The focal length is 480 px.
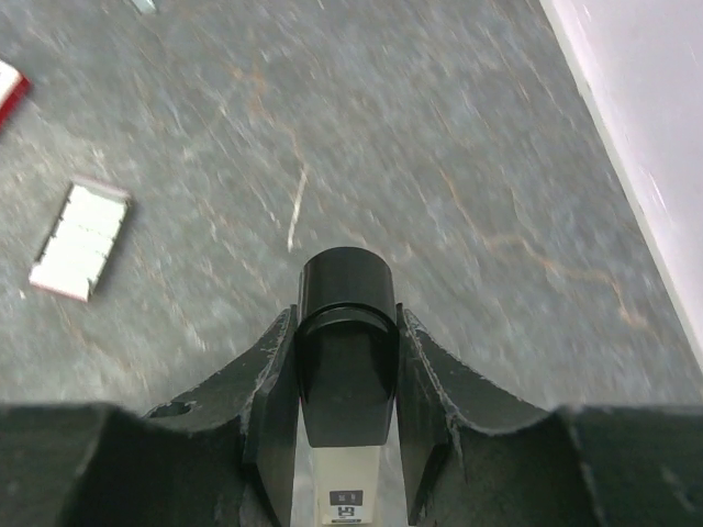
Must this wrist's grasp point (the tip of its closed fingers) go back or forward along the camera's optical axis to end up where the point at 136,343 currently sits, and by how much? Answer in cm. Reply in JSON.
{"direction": "forward", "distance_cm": 18.0}

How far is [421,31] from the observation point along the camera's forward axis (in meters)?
0.418

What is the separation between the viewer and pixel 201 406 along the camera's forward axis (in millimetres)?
74

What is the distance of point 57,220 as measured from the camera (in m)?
0.321

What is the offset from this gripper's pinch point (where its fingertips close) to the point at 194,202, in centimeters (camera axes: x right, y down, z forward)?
(-11.4, -6.2, 20.0)

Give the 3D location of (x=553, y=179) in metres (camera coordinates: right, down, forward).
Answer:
(0.191, -0.080, 0.447)

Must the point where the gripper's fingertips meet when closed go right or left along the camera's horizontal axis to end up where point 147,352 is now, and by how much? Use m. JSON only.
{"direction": "left", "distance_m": 0.142}

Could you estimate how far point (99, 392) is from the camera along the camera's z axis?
321mm

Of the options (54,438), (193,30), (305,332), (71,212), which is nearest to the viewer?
(54,438)

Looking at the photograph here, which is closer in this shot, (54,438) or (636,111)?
(54,438)

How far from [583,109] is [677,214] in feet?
0.460

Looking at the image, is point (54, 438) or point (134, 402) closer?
point (54, 438)

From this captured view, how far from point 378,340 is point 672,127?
45.3 cm

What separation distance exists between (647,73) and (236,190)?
1.274ft

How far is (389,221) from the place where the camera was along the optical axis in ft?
1.292

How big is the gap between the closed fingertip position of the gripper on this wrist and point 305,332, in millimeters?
31

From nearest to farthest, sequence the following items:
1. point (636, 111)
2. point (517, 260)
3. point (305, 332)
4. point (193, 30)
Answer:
point (305, 332), point (193, 30), point (517, 260), point (636, 111)

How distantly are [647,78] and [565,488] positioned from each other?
51.6cm

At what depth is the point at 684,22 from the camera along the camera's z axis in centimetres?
39.1

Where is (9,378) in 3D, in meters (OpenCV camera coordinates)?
(-0.221, 0.074, 0.306)

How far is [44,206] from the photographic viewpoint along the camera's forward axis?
321mm

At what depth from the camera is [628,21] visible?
0.429m

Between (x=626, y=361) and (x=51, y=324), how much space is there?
49.1 centimetres

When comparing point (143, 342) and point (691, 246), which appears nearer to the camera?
point (143, 342)

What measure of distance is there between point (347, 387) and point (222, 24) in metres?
0.336

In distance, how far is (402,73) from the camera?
1.342ft

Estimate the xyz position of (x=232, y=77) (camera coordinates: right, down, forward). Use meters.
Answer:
(-0.092, -0.143, 0.365)
